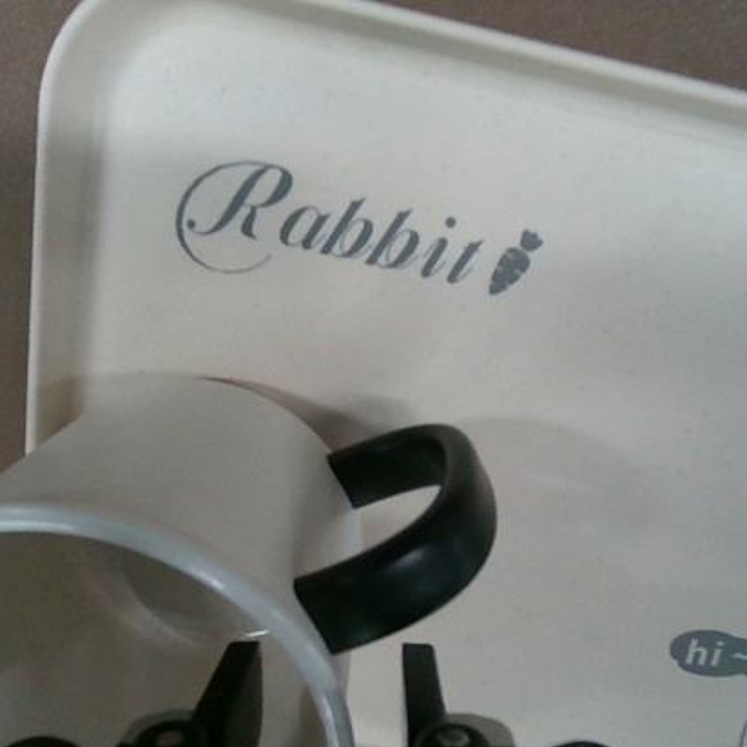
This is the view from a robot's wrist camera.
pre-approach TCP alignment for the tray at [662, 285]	80 mm right / 99 mm up
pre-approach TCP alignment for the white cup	69 mm left / 18 mm up
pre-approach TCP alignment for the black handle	10 mm right / 41 mm up
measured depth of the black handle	114 mm
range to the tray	168 mm
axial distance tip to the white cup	20 mm
